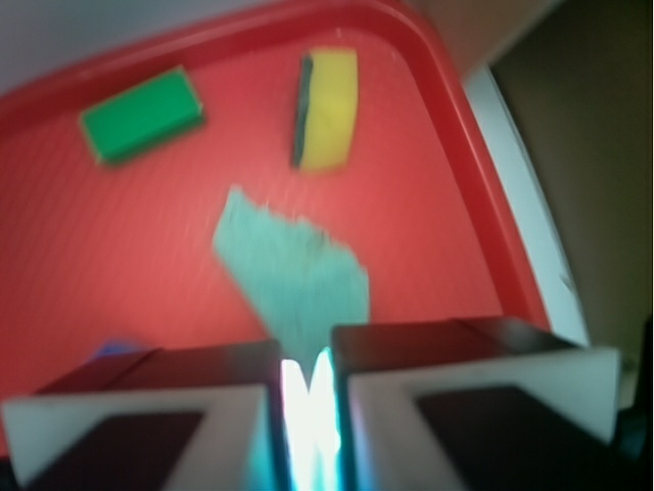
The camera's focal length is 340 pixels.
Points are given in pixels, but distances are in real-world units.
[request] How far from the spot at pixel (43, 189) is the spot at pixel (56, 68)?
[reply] About 6.5 cm.
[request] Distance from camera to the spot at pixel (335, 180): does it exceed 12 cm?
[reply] Yes.
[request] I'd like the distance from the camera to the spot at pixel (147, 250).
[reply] About 17.8 cm.
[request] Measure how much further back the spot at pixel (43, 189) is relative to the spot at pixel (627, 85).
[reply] About 3.4 cm.
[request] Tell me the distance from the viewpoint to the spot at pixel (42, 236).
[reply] About 17.2 cm.
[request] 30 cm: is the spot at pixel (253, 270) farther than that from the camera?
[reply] No.
